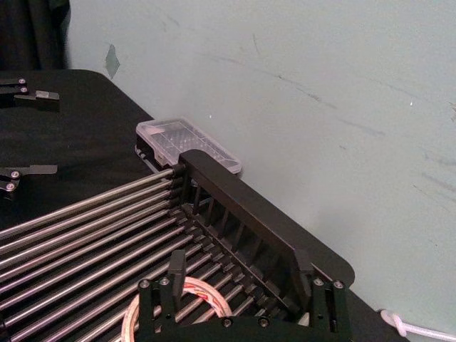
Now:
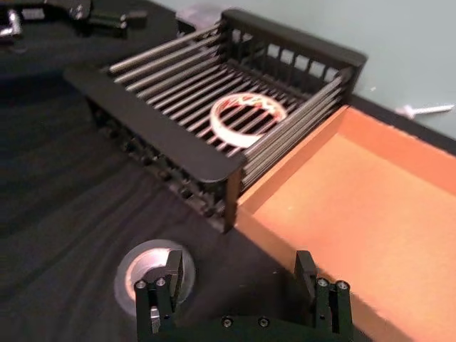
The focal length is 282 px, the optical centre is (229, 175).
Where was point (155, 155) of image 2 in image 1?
out of view
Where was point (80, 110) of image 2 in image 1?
out of view
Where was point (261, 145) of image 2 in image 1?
out of view
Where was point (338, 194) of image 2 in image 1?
out of view
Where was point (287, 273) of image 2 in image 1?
out of view
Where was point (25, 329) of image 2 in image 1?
out of view
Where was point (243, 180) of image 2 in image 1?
out of view
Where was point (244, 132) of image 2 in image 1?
out of view
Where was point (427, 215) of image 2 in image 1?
out of view
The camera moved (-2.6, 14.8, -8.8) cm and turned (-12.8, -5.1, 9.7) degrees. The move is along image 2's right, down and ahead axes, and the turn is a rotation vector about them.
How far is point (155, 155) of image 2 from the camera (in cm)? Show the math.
In image 1: out of view, so can't triangulate
Depth ≈ 29.0 cm
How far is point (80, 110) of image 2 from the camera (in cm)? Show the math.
In image 1: out of view, so can't triangulate
Depth ≈ 37.6 cm
